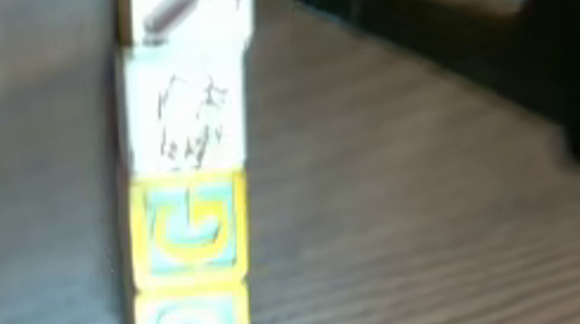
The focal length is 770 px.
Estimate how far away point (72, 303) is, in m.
0.219
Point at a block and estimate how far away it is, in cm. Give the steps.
Position in the image: (185, 204)
Endpoints: (131, 234), (247, 227)
Size in the image = √((247 - 131)² + (234 - 227)²) = 116 px
Physical size ≈ 2.9 cm
Distance from the camera = focal length · physical size / size in the image = 770 · 2.9 / 116 = 19.2 cm
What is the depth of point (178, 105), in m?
0.187
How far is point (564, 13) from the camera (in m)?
0.108
